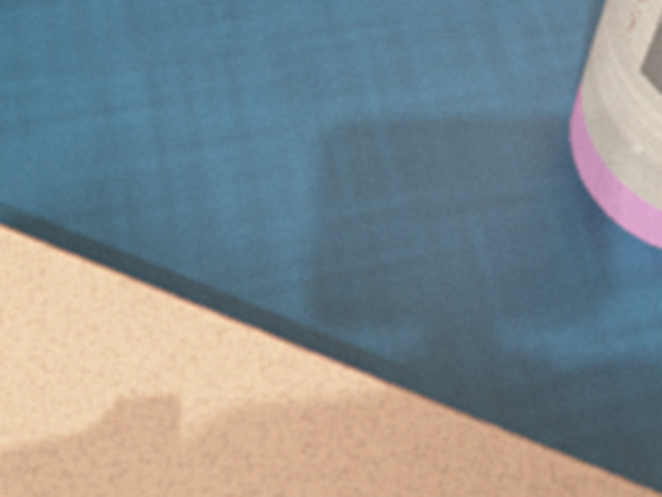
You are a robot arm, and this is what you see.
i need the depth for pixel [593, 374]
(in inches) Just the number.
9.1

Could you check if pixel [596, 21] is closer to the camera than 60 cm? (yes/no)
yes

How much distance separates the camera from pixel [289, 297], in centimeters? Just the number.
23.9

